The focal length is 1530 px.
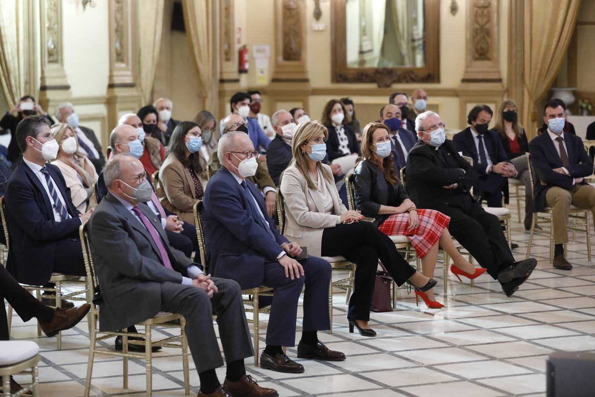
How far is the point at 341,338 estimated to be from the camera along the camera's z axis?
29.1 feet

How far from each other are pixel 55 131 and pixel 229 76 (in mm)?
12593

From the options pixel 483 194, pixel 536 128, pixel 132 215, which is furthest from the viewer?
pixel 536 128

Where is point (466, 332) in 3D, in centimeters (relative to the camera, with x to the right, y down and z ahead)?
(101, 80, 907)

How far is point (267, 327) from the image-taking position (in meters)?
7.88

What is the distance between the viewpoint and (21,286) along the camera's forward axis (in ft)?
24.8

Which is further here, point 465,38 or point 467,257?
point 465,38

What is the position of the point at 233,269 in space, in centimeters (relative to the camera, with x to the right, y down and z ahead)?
(-33, 37, 786)

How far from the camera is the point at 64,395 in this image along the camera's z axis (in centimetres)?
718

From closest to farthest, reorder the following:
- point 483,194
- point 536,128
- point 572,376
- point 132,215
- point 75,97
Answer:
point 572,376 < point 132,215 < point 483,194 < point 75,97 < point 536,128

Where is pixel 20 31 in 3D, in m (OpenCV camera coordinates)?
(-2.93, -1.76, 16.16)

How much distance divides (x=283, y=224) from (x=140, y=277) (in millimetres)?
2454

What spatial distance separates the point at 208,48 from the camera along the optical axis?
71.2ft

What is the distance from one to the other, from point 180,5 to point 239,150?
14.9 meters

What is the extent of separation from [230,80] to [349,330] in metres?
14.3

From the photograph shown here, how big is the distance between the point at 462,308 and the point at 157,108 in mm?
7144

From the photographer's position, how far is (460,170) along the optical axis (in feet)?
35.8

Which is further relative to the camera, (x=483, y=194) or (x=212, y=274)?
(x=483, y=194)

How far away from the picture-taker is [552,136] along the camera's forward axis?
41.7 feet

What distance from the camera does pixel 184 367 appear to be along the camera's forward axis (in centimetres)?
707

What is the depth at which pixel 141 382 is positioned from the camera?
751 centimetres

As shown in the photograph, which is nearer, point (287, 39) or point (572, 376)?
point (572, 376)

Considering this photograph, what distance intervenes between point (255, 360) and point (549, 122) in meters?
5.35
